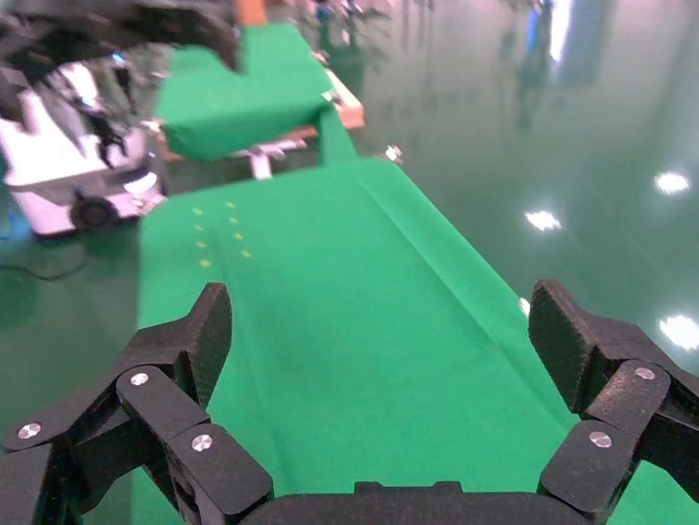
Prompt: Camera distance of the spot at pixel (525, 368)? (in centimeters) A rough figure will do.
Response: From the viewpoint of this photo, the spot at pixel (525, 368) is 64 centimeters away.

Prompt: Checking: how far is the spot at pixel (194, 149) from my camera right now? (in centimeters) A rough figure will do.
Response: From the viewpoint of this photo, the spot at pixel (194, 149) is 152 centimeters away.

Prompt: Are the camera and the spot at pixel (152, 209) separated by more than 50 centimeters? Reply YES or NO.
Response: YES

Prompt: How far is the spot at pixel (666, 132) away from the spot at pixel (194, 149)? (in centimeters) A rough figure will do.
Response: Going straight from the spot at pixel (666, 132) to the spot at pixel (194, 149) covers 219 centimeters.

